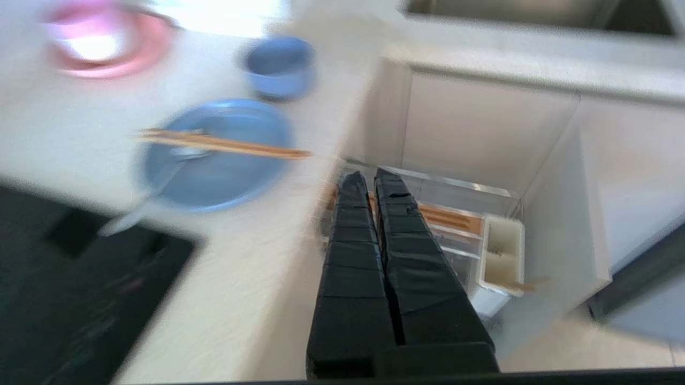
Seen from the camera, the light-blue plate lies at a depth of 18 inches.
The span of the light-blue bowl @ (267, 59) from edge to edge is 4 inches.
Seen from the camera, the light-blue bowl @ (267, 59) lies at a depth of 22 inches.
